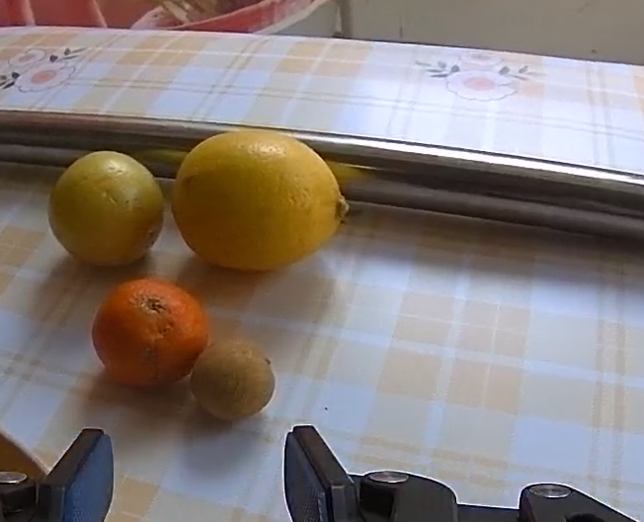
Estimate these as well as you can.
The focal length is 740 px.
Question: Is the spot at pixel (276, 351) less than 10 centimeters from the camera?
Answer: no

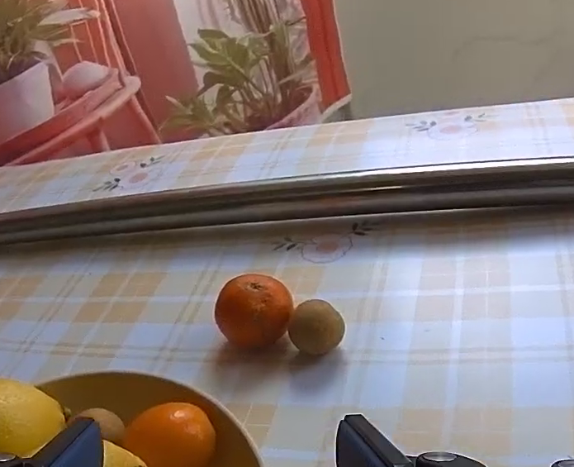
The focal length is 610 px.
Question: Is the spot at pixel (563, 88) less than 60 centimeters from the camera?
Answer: no

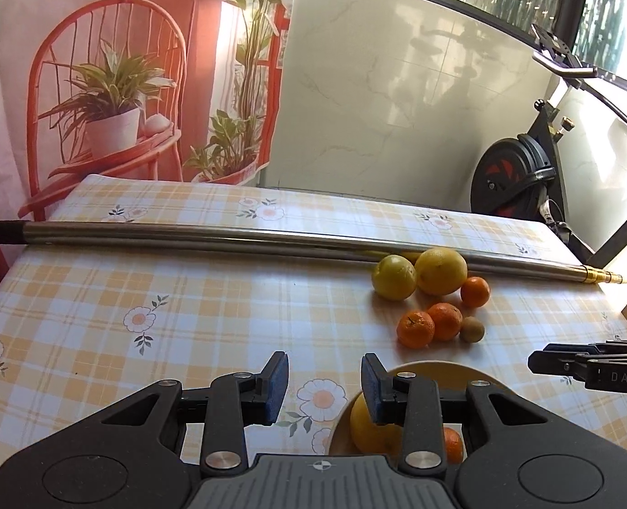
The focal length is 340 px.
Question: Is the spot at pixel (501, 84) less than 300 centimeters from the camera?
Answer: yes

